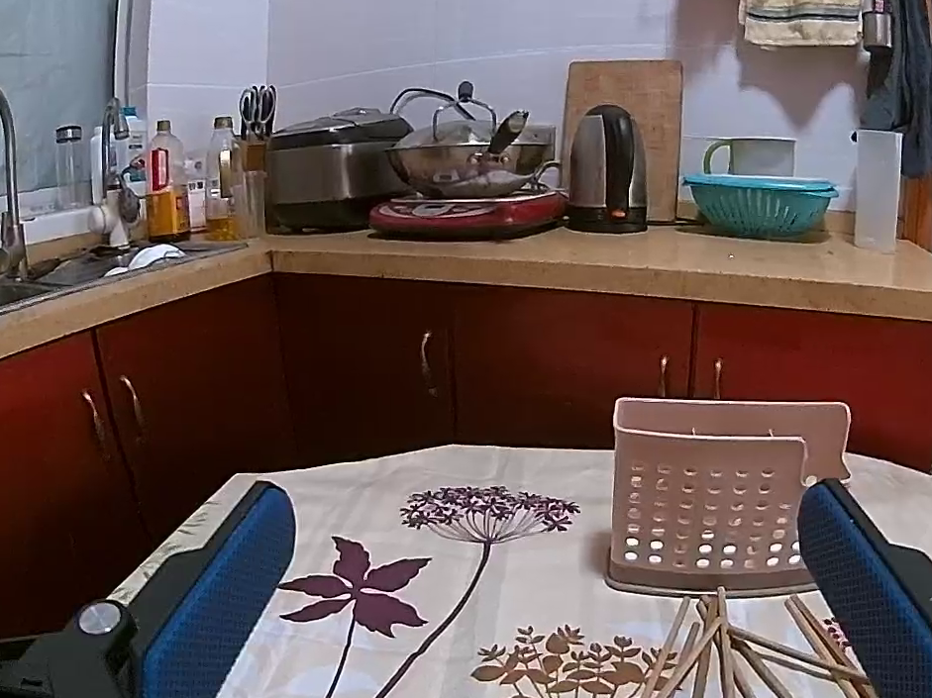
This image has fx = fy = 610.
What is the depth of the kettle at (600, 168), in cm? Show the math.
Physical span ≈ 13.8 cm
Edges: (569, 168), (645, 168)
Span in pixels = 645 - 569 = 76 px
Distance from the camera = focal length × physical span / span in pixels = 610 × 13.8 / 76 = 110.8 cm
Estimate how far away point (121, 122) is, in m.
1.05
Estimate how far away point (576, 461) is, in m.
0.70
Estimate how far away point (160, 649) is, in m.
0.06
